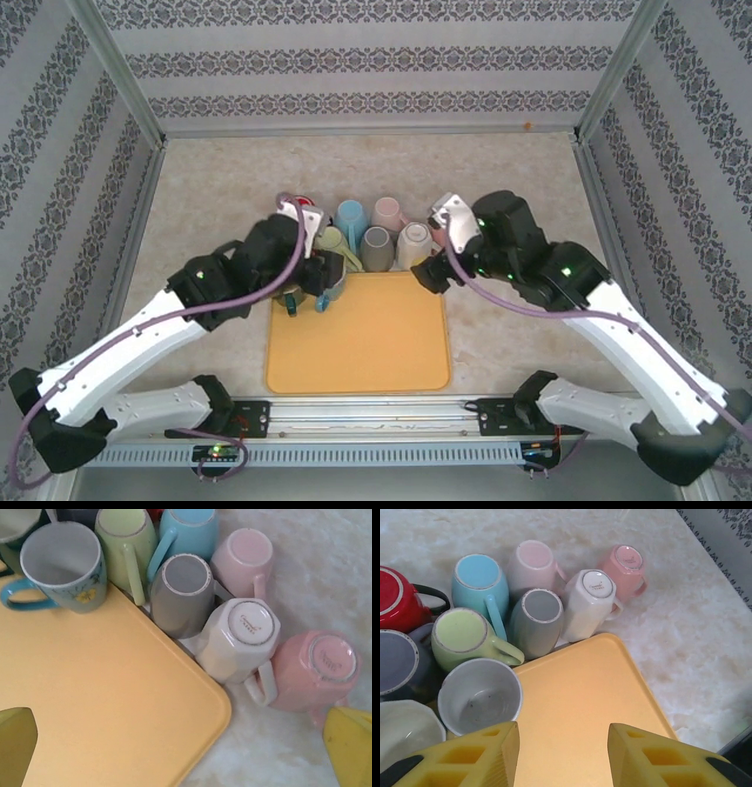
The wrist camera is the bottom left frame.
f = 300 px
From the look of it, the lime mug located at (124, 527) is 328 mm from the camera.
